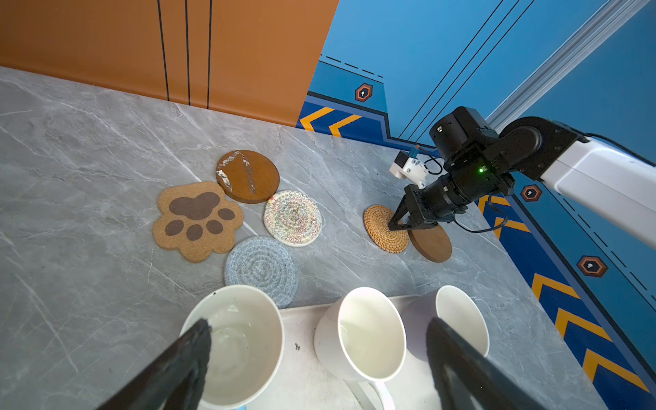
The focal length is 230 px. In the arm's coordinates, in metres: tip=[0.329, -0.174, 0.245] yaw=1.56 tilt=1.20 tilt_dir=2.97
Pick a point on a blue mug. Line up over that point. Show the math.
Blue mug: pixel (418, 324)
Where the gripper would land: (236, 381)
Offset right in the image ≈ 0.230 m
Offset up in the image ≈ 0.063 m
Image right, in the arm's axes = (cos(yaw), sin(yaw)) = (cos(1.56), sin(1.56)) = (0.011, 1.000)
Image up, in the arm's axes = (-sin(yaw), cos(yaw)) = (-1.000, 0.011)
Move = offset right × image right + offset up × image up = 0.230 × (0.011, 1.000) + 0.063 × (-1.000, 0.011) = (-0.060, 0.231) m
Goal = tip + move = (0.329, -0.174) + (-0.060, 0.231) = (0.269, 0.057) m
Distance to move = √((-0.060)² + 0.231²) = 0.239 m
Lined up before the move (within 0.02 m)? 0.239 ≥ 0.02, so no
